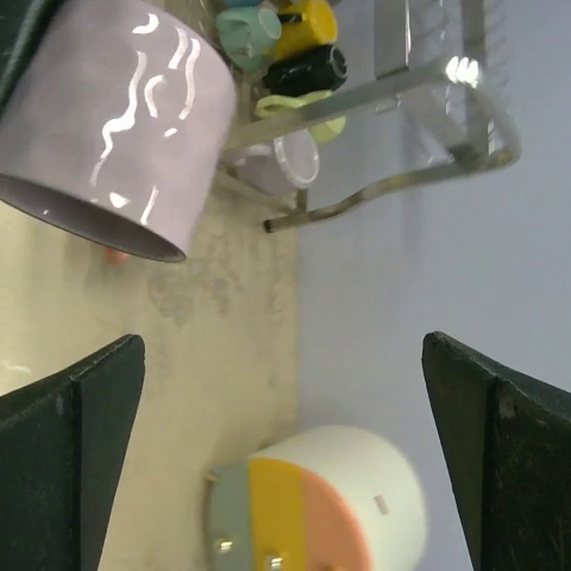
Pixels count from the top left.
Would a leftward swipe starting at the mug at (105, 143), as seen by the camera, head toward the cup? no
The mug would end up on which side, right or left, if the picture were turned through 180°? right
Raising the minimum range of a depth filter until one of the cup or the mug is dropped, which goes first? the mug
